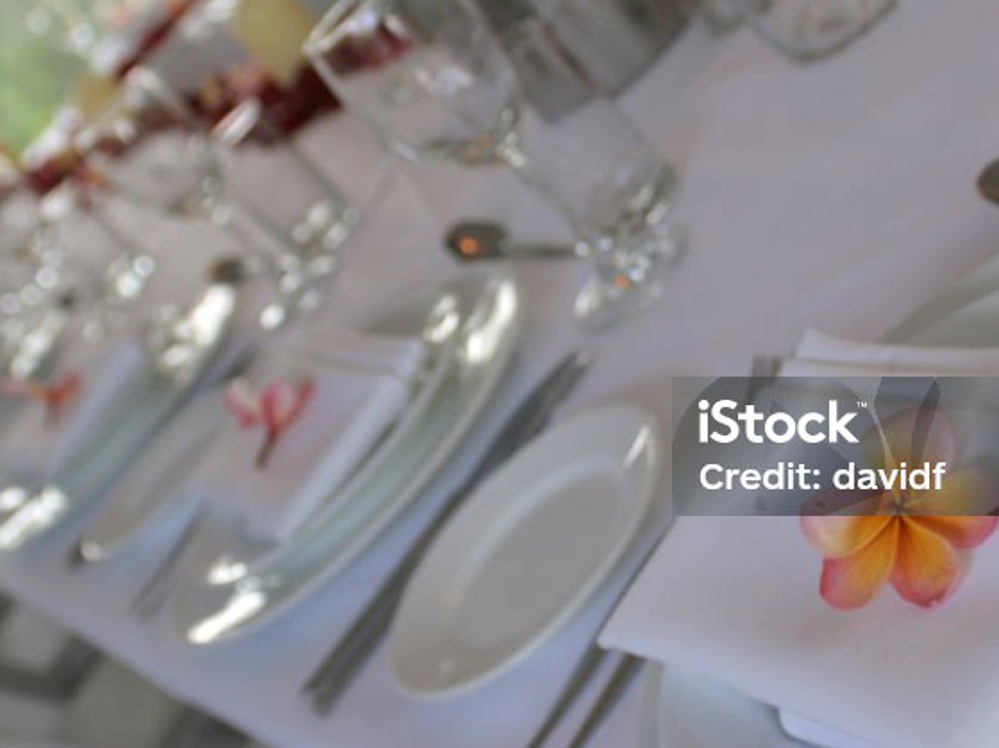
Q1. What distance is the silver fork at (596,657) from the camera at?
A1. Depth: 25.4 inches.

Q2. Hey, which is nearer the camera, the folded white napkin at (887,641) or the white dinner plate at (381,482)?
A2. That's the folded white napkin.

